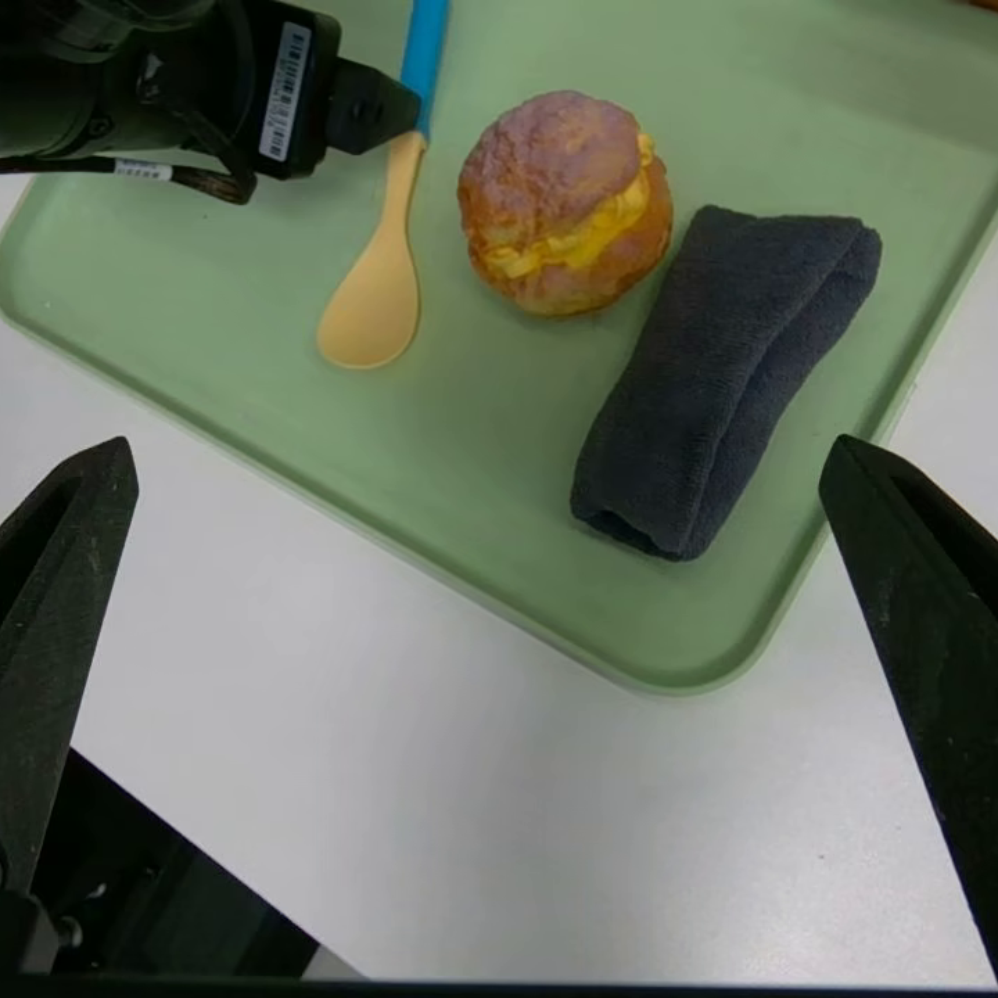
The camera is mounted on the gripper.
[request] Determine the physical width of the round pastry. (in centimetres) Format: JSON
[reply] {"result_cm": 7.3}
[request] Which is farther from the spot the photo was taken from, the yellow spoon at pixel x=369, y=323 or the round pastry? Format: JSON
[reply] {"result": "yellow spoon"}
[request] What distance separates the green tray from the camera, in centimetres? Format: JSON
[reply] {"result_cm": 33.3}
